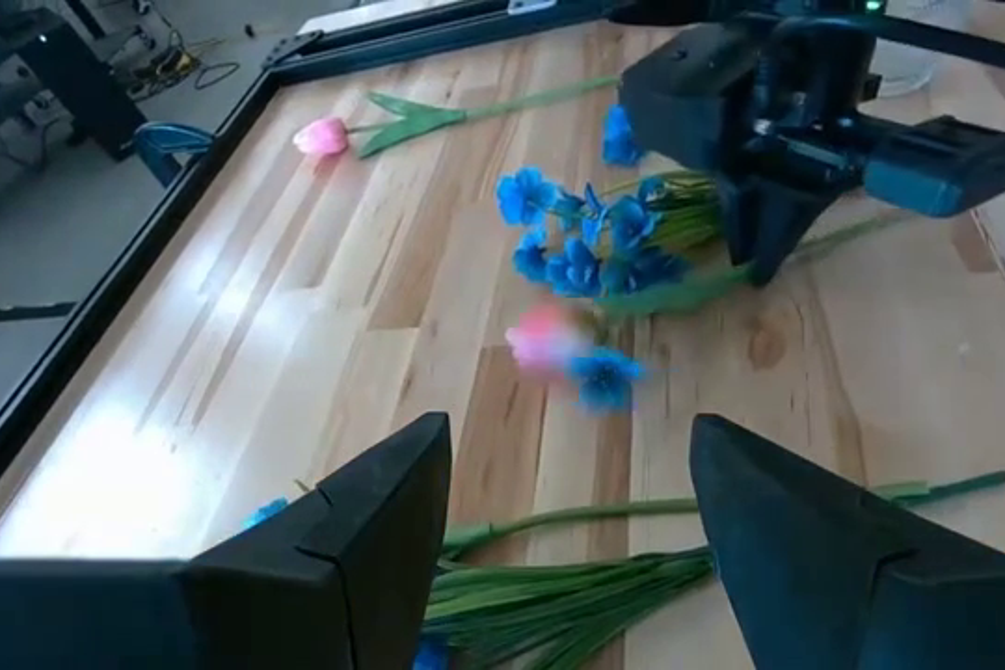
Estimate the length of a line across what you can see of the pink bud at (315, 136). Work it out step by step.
True size ≈ 4.6 cm
Endpoints: (294, 136), (347, 136)
Size in the image = 347 − 294 = 53 px
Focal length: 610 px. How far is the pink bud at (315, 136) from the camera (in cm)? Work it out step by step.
Distance from the camera = focal length × true size ÷ size in the image = 610 × 4.6 ÷ 53 = 52.9 cm
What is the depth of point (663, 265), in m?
0.34
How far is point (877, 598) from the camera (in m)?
0.06
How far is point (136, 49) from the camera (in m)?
3.82
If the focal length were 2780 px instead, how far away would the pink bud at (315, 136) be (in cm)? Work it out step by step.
Distance from the camera = focal length × true size ÷ size in the image = 2780 × 4.6 ÷ 53 = 241.3 cm
